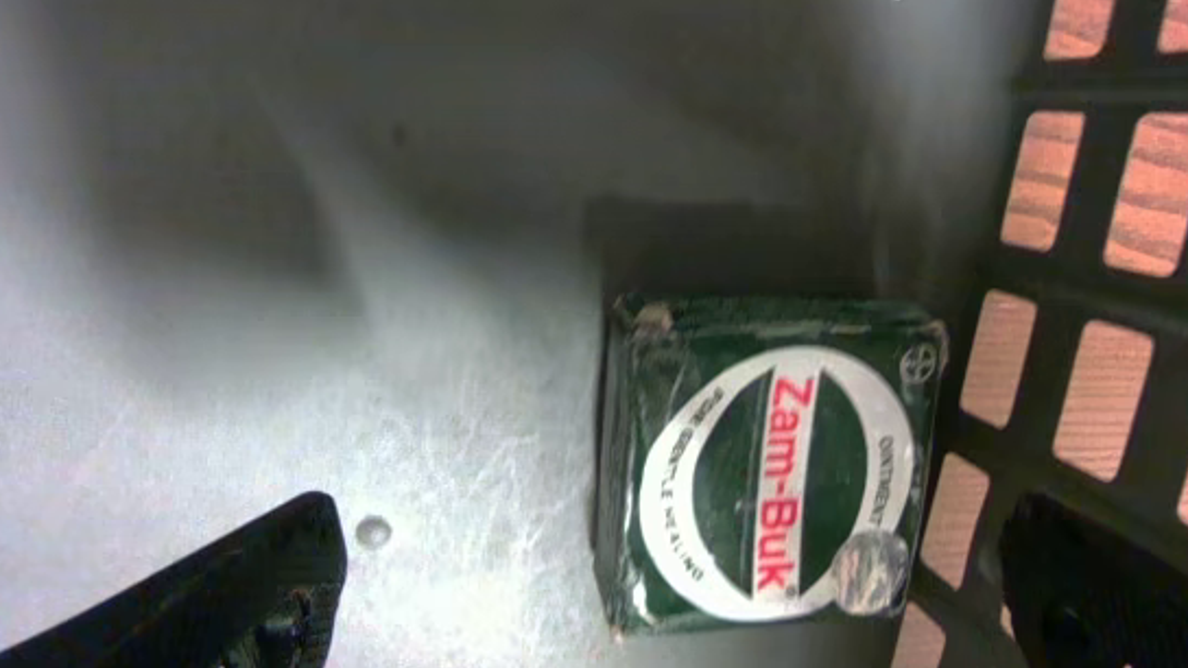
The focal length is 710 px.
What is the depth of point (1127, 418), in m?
0.119
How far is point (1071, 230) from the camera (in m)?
0.132
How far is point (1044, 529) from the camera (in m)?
0.084
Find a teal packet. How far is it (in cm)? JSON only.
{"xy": [765, 435], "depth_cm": 13.4}
